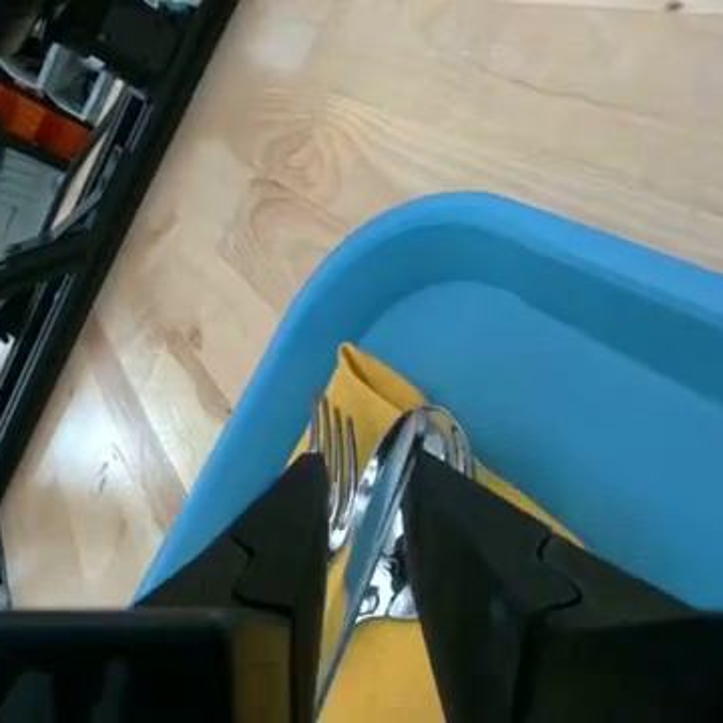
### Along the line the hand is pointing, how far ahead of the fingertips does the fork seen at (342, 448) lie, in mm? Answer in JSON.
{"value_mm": 74}

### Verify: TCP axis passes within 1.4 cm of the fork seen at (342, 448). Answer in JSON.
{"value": false}

